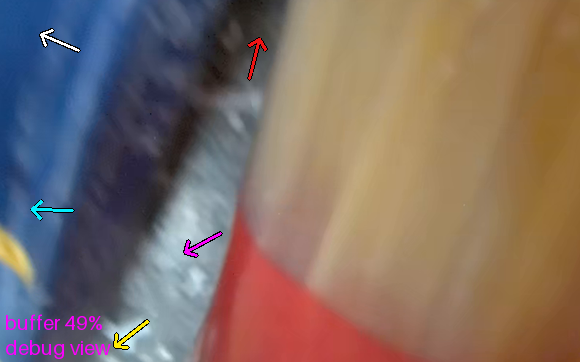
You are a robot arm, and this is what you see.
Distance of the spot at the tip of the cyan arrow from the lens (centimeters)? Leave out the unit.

6.2

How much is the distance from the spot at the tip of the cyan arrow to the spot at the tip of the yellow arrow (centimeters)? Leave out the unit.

5.3

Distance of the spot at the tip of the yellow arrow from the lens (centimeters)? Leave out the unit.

10.6

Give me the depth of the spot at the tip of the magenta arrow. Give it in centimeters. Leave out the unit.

9.8

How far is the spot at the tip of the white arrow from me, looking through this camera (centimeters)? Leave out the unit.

5.5

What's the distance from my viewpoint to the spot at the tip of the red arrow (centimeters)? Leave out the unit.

8.3

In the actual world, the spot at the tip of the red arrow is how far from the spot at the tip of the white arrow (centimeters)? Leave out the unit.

3.6

